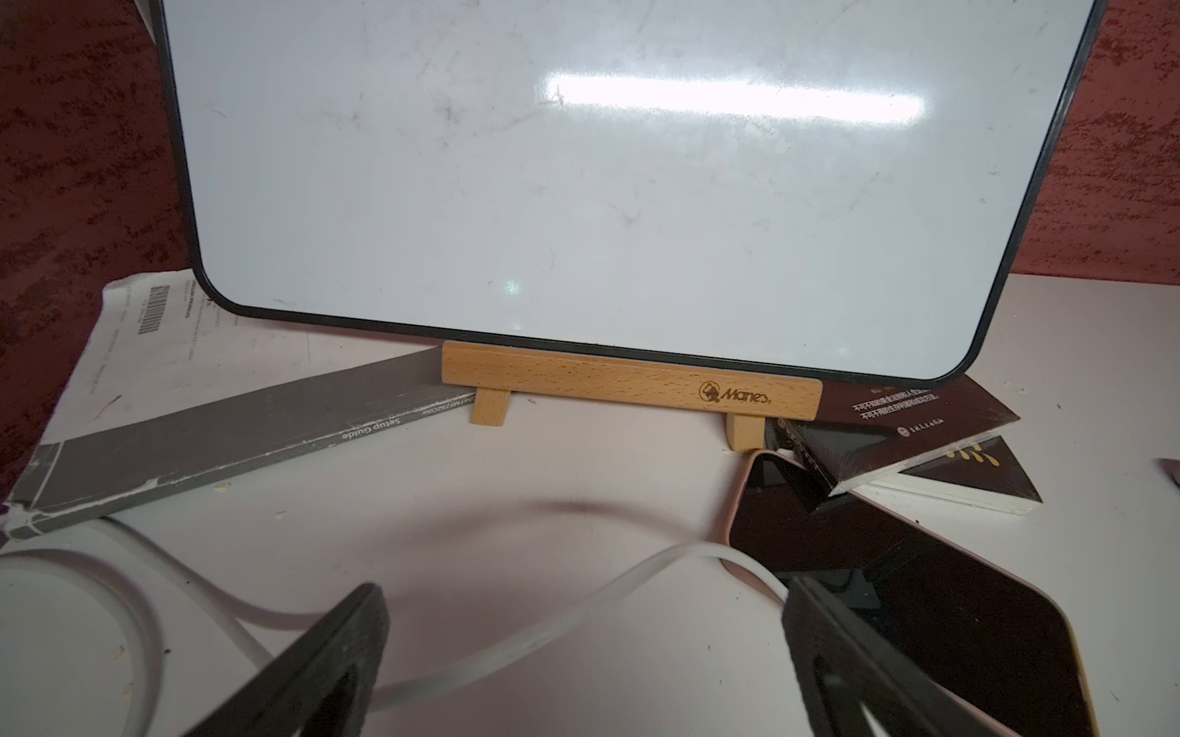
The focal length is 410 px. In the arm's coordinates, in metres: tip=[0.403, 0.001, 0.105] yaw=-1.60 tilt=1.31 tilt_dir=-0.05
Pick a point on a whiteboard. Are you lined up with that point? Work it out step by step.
Whiteboard: pixel (446, 192)
Spot straight below the gripper: (561, 703)
Error right in the picture ≈ -0.071 m
Error up in the picture ≈ 0.165 m
Picture right, in the arm's axes = (cos(yaw), sin(yaw)) = (cos(-1.60), sin(-1.60)) = (-0.029, -1.000)
Picture up, in the arm's axes = (-sin(yaw), cos(yaw)) = (1.000, -0.029)
Move = error right × picture right + error up × picture up = -0.071 × (-0.029, -1.000) + 0.165 × (1.000, -0.029) = (0.167, 0.066) m
Goal = tip + move = (0.403, 0.001) + (0.167, 0.066) = (0.570, 0.067) m
Length of the move = √(0.167² + 0.066²) = 0.180 m
Lined up (within 0.02 m)? 0.180 ≥ 0.02, so no
